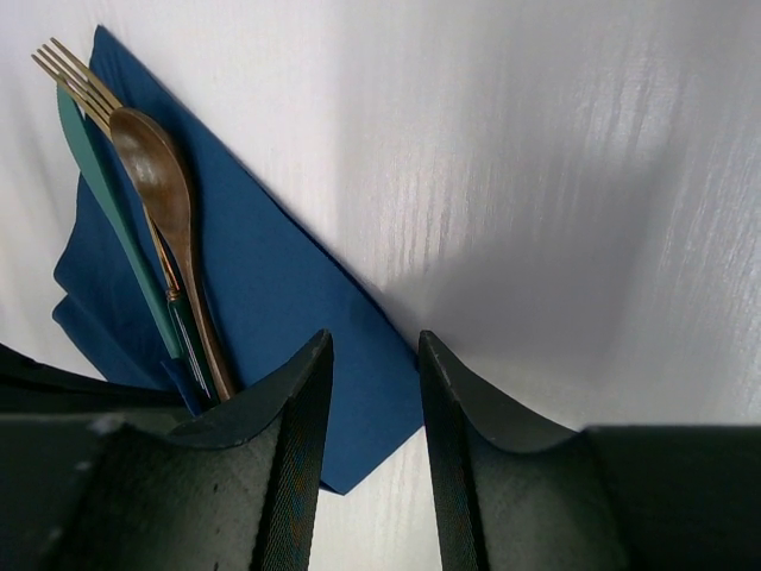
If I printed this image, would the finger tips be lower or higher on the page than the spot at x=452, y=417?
higher
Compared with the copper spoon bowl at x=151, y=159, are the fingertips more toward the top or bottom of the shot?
bottom
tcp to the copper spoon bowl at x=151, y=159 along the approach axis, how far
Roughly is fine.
0.06m
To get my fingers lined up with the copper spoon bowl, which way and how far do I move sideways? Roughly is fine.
left by 0.08m
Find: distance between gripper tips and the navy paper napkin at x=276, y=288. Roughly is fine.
0.05m
